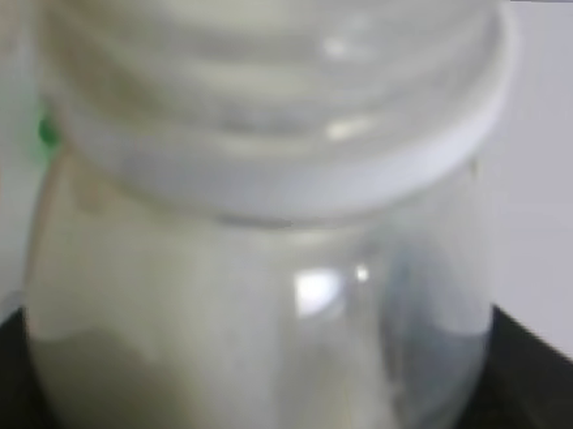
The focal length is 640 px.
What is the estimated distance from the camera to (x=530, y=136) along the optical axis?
1.280 ft

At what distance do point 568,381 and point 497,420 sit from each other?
1.3cm

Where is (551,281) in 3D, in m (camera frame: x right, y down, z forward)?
(0.150, 0.037, 0.376)

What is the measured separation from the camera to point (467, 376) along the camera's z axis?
80 millimetres

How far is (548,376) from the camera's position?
79 mm

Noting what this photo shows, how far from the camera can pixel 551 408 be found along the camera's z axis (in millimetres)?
72

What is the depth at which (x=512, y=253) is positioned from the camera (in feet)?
1.24

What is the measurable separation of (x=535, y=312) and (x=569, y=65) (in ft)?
0.50

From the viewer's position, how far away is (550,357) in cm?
8.3

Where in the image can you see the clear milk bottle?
(260,262)

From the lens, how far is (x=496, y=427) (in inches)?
2.76

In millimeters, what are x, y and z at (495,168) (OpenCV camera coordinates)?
(124, -27, 385)

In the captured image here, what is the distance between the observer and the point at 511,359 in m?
0.08
